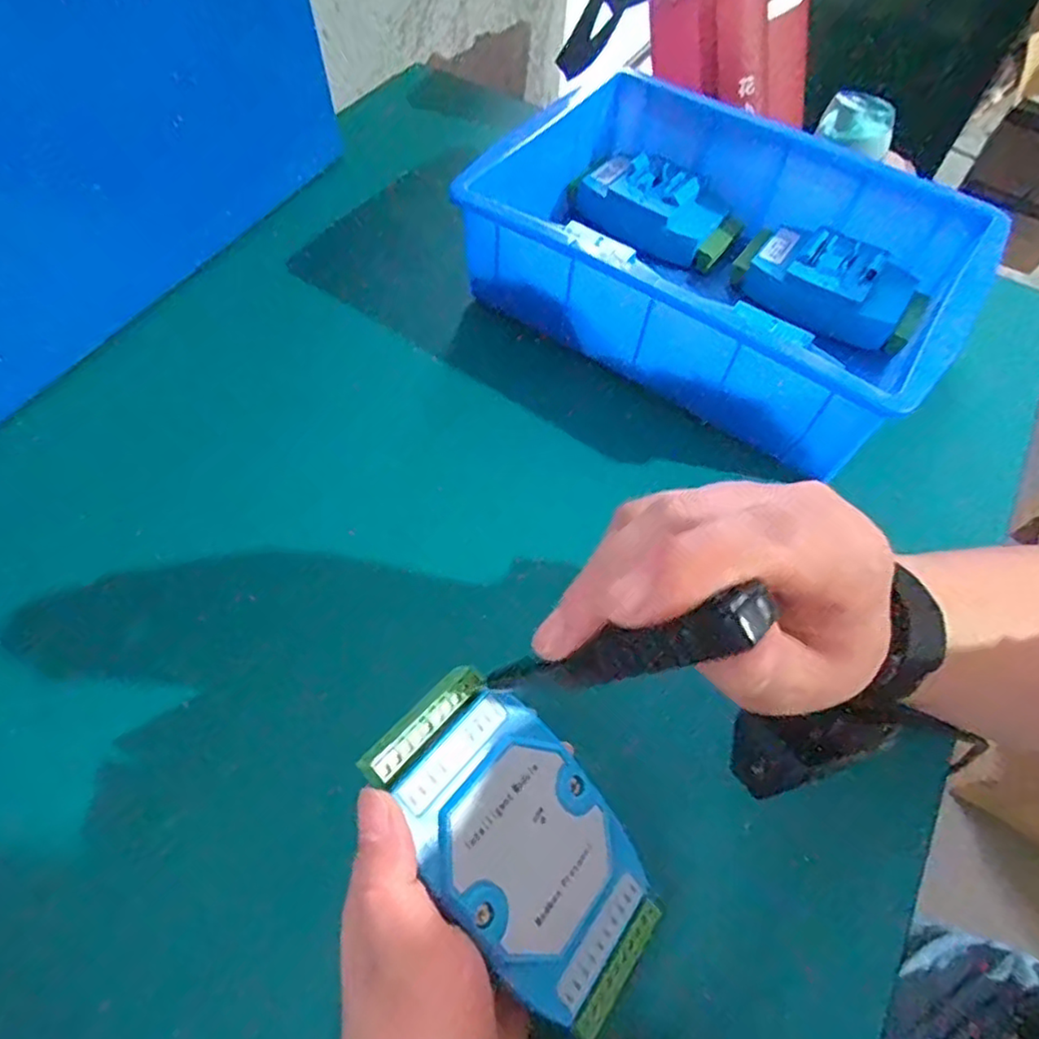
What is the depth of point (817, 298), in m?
0.423
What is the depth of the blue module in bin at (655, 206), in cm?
47.2
